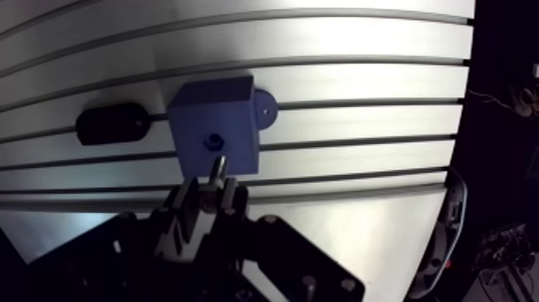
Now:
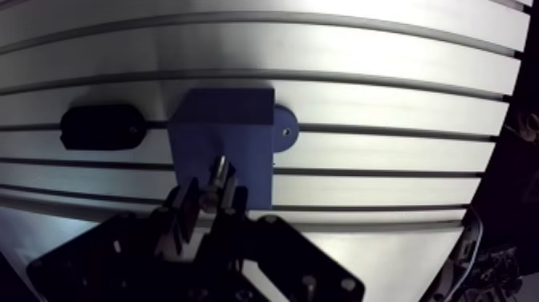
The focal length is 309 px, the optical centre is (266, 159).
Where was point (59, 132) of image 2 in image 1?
[75, 133]
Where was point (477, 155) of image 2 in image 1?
[447, 117]
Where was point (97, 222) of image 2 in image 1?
[112, 212]
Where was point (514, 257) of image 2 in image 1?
[524, 234]
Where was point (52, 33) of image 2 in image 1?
[64, 48]
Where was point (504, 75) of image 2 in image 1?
[459, 41]
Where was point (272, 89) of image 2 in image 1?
[251, 76]
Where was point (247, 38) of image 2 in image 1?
[226, 37]
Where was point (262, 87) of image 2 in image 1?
[243, 75]
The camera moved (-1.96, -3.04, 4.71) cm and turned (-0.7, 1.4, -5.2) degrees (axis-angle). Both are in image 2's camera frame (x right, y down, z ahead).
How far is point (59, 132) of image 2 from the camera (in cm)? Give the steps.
Match in image 1: (75, 133)
Lens distortion: too large to triangulate
Estimated depth ≈ 29.1 cm
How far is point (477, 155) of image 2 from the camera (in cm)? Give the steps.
Match in image 1: (447, 117)
Lens distortion: too large to triangulate
Estimated depth ≈ 29.0 cm
